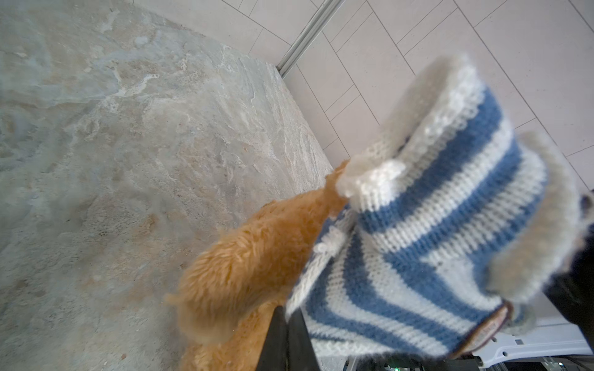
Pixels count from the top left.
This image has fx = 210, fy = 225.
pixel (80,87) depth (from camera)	0.255 m
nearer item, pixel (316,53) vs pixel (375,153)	pixel (375,153)
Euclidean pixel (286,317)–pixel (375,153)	0.066 m
